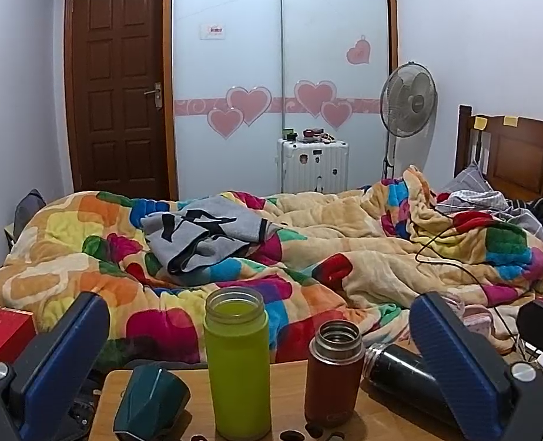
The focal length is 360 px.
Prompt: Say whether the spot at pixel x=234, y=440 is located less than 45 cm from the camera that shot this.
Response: yes

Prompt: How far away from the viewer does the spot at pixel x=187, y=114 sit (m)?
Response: I'd say 2.198 m.

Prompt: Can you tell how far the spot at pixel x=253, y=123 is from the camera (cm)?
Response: The depth is 229.0 cm.

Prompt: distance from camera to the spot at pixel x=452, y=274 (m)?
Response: The depth is 0.870 m.

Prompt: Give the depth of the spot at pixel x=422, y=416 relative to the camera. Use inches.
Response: It's 14.9 in away.

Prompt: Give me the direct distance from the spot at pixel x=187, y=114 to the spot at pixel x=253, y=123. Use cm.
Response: About 43.2 cm.

